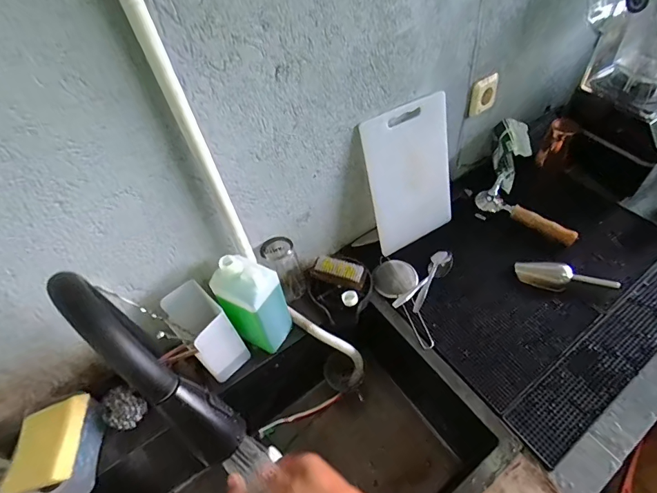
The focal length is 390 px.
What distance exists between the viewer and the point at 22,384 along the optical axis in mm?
600

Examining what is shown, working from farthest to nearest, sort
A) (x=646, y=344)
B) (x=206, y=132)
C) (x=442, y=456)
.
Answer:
(x=442, y=456) → (x=646, y=344) → (x=206, y=132)

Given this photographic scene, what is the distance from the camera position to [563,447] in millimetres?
586

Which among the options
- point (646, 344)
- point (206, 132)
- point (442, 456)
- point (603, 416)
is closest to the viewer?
point (206, 132)

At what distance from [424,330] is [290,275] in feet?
0.889

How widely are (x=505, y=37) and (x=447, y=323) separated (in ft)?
1.865

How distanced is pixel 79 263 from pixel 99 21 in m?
0.295

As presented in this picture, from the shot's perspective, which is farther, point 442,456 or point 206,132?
point 442,456

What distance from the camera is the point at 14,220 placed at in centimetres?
46.4

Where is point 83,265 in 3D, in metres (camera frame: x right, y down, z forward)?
(-0.318, 0.025, 0.546)

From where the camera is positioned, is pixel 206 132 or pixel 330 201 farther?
pixel 330 201

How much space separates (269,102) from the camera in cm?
54.8

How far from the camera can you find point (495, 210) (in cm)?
84.8

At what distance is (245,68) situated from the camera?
1.643ft

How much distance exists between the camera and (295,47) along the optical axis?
52.0 centimetres

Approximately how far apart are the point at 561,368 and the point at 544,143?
1.740ft

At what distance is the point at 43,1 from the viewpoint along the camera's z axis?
0.366 meters

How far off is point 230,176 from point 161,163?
9.8 cm

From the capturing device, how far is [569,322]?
2.345 ft

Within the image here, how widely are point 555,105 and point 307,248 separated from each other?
73.3 cm

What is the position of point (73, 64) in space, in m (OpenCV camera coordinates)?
(-0.246, -0.177, 0.406)

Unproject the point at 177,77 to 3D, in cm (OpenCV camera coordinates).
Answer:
(-16.9, -19.1, 46.2)

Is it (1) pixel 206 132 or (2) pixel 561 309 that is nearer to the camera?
(1) pixel 206 132
